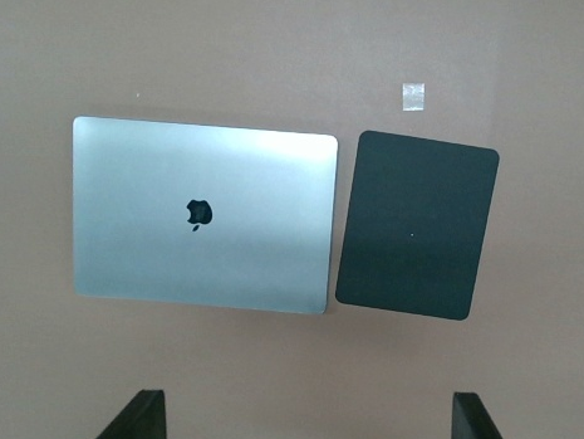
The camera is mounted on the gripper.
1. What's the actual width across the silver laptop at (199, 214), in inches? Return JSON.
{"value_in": 8.1}
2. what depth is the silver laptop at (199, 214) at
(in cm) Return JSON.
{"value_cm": 56.1}
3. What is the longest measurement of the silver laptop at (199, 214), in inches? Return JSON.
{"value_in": 11.8}
